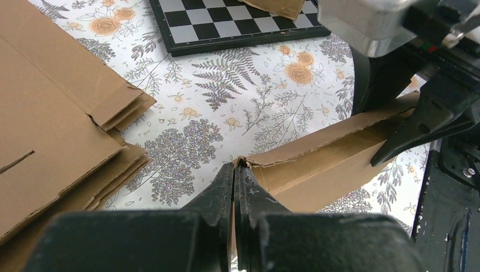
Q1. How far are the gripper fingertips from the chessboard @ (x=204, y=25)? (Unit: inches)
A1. ~12.2 in

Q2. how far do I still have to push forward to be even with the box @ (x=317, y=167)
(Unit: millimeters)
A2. ~12 mm

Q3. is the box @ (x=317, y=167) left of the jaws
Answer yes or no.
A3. No

